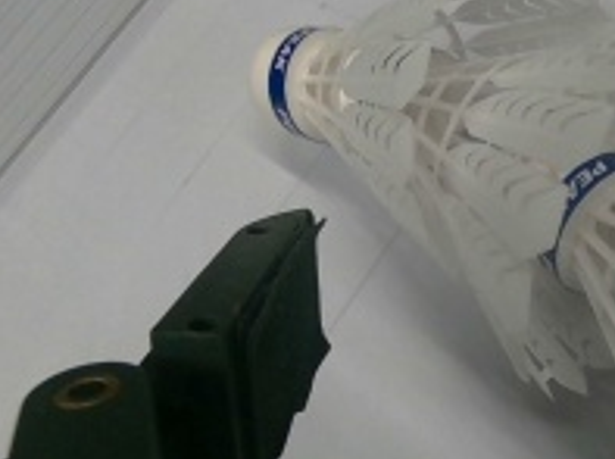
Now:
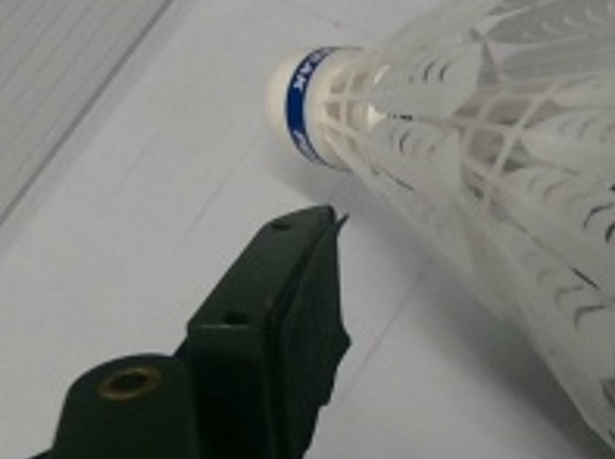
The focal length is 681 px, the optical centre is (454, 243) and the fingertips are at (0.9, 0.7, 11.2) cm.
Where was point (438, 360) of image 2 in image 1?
[402, 326]
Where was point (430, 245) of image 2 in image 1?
[394, 217]
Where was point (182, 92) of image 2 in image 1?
[172, 65]
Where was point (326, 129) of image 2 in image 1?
[305, 106]
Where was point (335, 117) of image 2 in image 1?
[312, 96]
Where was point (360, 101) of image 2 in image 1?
[333, 84]
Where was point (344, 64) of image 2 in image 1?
[321, 45]
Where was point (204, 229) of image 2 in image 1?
[191, 194]
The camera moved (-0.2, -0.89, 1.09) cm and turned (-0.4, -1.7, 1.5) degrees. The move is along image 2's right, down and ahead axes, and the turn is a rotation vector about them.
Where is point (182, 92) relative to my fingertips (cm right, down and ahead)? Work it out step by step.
Match in image 1: (172, 65)
Lens distortion: small
Without the rotation = (172, 65) rotated by (0.4, 1.7, -1.5) degrees = (190, 69)
Disparity in y = 69 − 92 = -23 px
Pixels from centre = 69 − 243 = -174 px
Depth = (focal length × move down − pixels from centre × move ahead) / disparity = (681 × (-0.89) − (-174) × 1.09) / (-23) = (-606.09 − (-189.66)) / (-23) = -416.43 / (-23) = 18.1 cm
Right of the camera = (x − centre x) × depth / focal length = (182 − 454) × 18.1 / 681 = -7.2 cm
Down from the camera = (y − centre y) × depth / focal length = (92 − 243) × 18.1 / 681 = -4.0 cm
Offset = (right, down, depth) − fingertips = (-7.2, -4.0, 18.1) − (0.9, 0.7, 11.2) = (-8.1, -4.7, 6.9) cm
Between the fingers? no
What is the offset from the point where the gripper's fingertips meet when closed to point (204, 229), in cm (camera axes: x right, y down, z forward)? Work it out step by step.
Match in image 1: (191, 194)
Lens distortion: small
Without the rotation = (191, 194) rotated by (0.4, 1.7, -1.5) degrees = (213, 196)
Disparity in y = 196 − 229 = -33 px
Pixels from centre = 196 − 243 = -47 px
Depth = (focal length × move down − pixels from centre × move ahead) / disparity = (681 × (-0.89) − (-47) × 1.09) / (-33) = (-606.09 − (-51.23)) / (-33) = -554.86 / (-33) = 16.8 cm
Right of the camera = (x − centre x) × depth / focal length = (204 − 454) × 16.8 / 681 = -6.2 cm
Down from the camera = (y − centre y) × depth / focal length = (229 − 243) × 16.8 / 681 = -0.3 cm
Offset = (right, down, depth) − fingertips = (-6.2, -0.3, 16.8) − (0.9, 0.7, 11.2) = (-7.1, -1.0, 5.6) cm
Between the fingers? no
